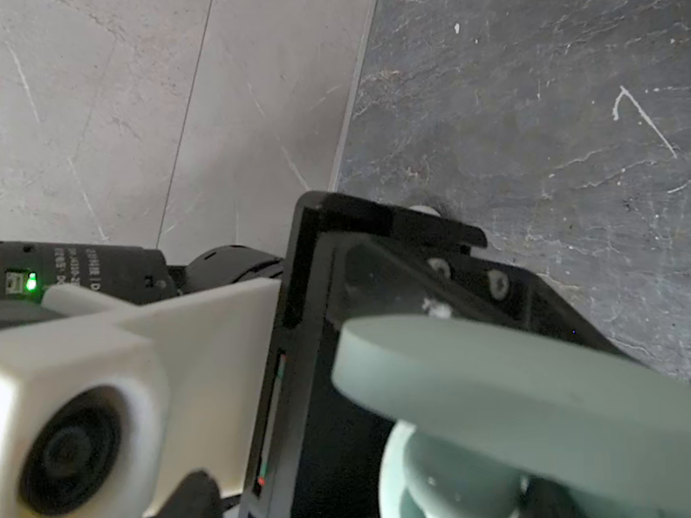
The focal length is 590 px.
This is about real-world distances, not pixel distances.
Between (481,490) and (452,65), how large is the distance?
0.536 metres

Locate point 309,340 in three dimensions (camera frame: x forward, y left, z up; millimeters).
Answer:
(146, 8, -17)

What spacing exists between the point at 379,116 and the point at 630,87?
307mm

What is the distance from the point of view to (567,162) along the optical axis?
468 millimetres

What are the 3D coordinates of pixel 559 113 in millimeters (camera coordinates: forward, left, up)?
(475, -181, 116)

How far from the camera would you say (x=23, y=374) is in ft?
0.293

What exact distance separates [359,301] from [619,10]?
0.417 metres

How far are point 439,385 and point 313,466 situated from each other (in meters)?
0.075

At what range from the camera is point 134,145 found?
66.7cm

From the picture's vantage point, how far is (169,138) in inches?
26.98

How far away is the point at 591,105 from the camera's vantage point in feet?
1.486

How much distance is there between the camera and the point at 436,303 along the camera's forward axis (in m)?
0.121

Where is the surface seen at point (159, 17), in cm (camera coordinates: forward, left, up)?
(63.6, 20.7, 25.4)

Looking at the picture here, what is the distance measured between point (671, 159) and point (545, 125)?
11.3cm

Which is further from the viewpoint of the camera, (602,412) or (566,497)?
(566,497)

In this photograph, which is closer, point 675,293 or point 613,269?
point 675,293

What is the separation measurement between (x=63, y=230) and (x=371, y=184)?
0.338 meters

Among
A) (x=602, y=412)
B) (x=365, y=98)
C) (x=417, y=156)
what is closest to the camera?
(x=602, y=412)

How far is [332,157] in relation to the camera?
2.668 ft

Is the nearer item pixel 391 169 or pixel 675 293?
pixel 675 293

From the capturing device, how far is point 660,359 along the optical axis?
1.333 ft

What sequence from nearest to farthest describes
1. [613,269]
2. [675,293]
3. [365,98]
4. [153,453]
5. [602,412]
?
[602,412], [153,453], [675,293], [613,269], [365,98]

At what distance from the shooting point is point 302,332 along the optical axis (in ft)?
0.488
